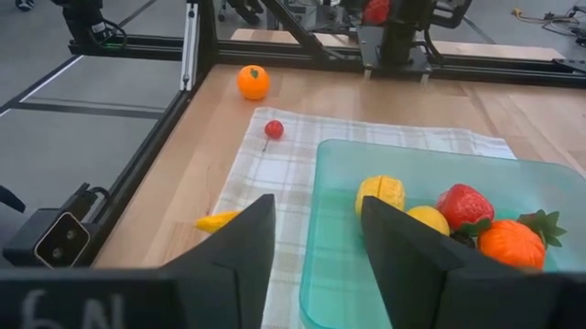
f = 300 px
After rotating this photo by 360 degrees, is the orange fruit at (x=253, y=76) to the left or right of the yellow corn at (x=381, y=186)?
Left
In a left-to-right scan of the image, is the yellow corn met after or before the midpoint?
After
Using a depth slice that isolates whichever of the yellow corn and the orange fruit at (x=253, y=76) is nearer, would the slice exclude the orange fruit at (x=253, y=76)?
Yes
If a grayscale depth render shows close things white and distant things black, which would be whiter, the yellow corn or the orange fruit at (x=253, y=76)?
The yellow corn
In this frame rotated by 180 degrees, is the orange fruit at (x=253, y=76) to the right or left of the red strawberry at (x=464, y=206)?
Right
